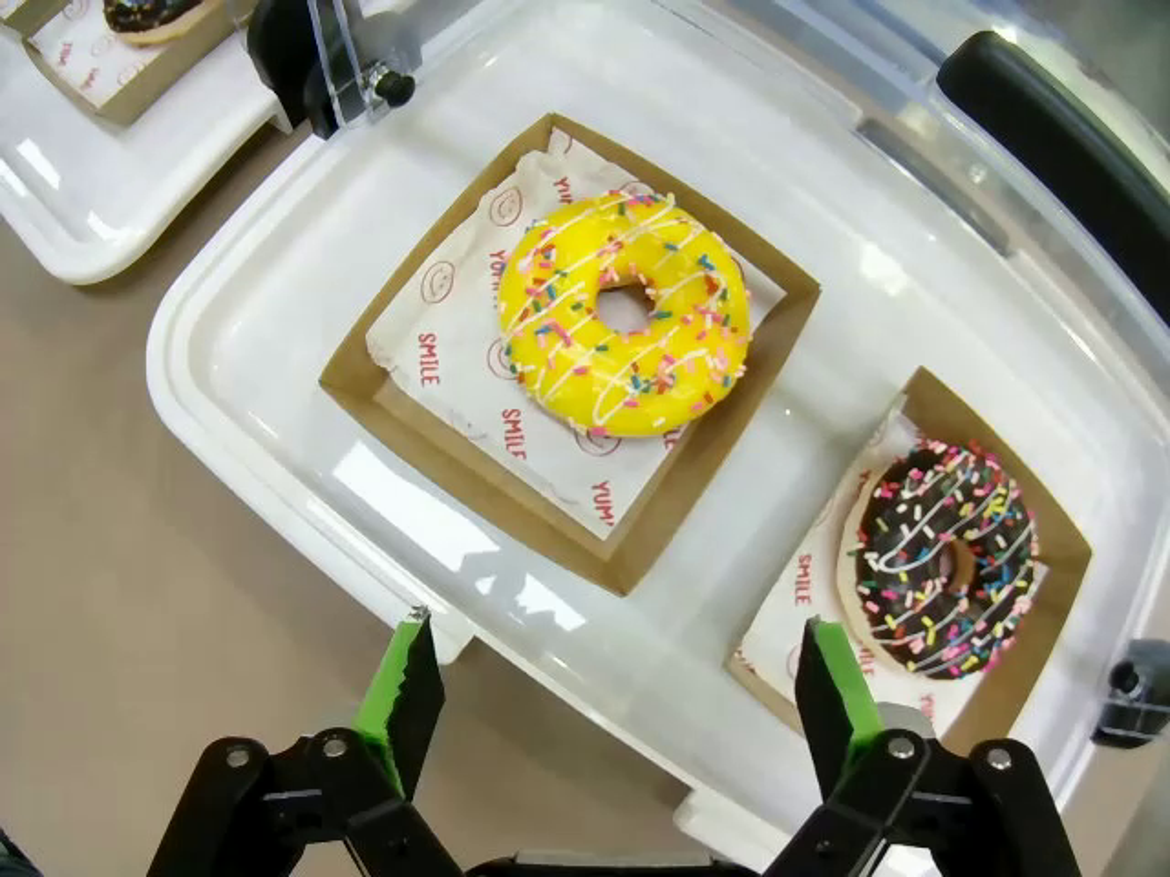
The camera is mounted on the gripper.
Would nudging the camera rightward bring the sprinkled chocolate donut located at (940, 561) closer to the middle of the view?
yes
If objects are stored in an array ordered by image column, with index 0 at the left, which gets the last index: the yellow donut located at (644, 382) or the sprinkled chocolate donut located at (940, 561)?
the sprinkled chocolate donut
